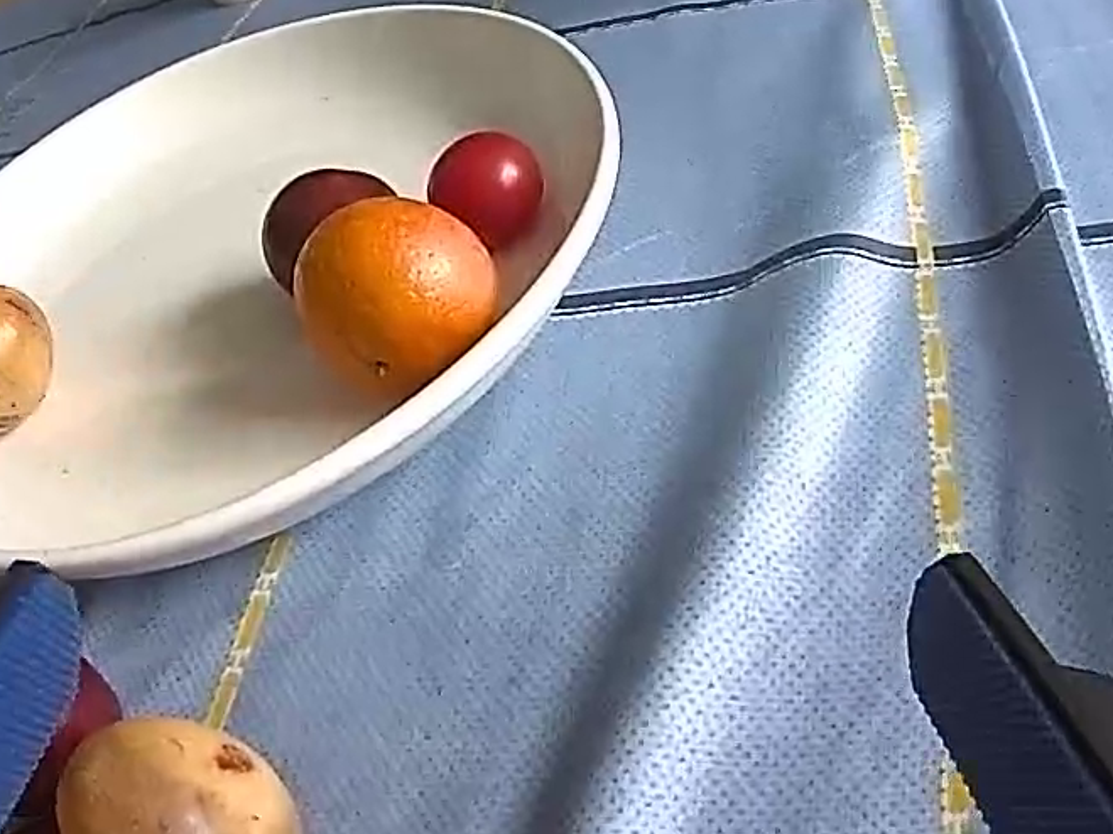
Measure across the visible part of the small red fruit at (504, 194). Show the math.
Physical span ≈ 3.1 cm
Endpoints: (448, 148), (537, 220)
Span in pixels = √((537 - 448)² + (220 - 148)²) = 114 px
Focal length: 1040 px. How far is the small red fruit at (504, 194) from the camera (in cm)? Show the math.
Depth = focal length · physical span / span in pixels = 1040 · 3.1 / 114 = 28.3 cm
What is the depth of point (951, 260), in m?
0.24
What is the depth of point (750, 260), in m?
0.27
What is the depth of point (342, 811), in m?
0.18
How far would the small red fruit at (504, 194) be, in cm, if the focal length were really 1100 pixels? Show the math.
Depth = focal length · physical span / span in pixels = 1100 · 3.1 / 114 = 29.9 cm
